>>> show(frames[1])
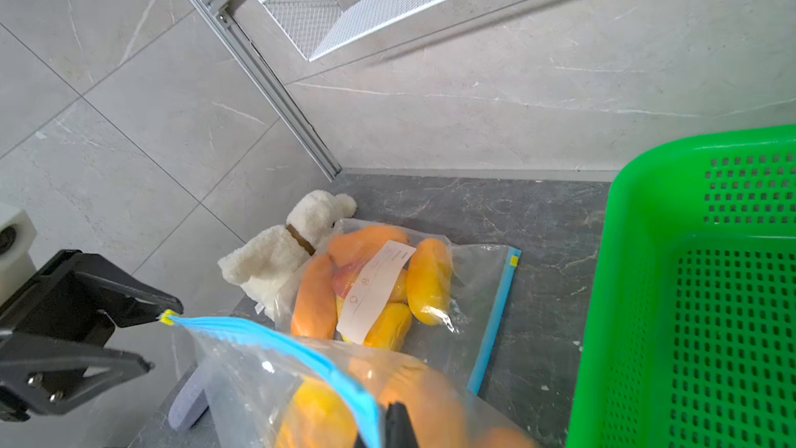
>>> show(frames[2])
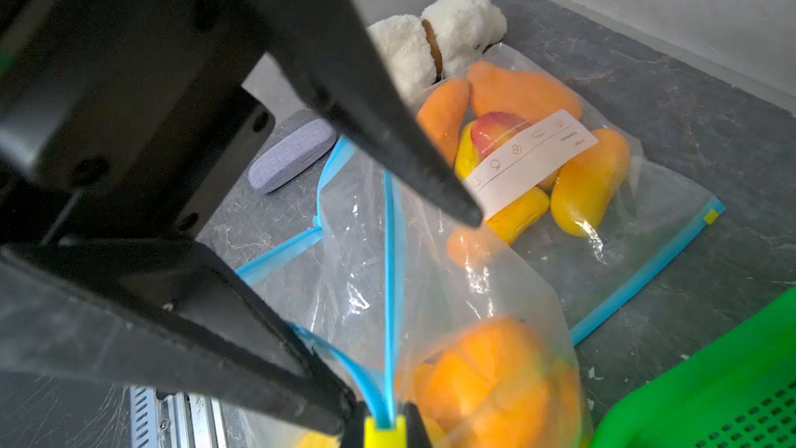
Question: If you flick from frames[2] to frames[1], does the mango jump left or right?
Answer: Left.

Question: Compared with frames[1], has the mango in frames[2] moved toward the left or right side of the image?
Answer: Right.

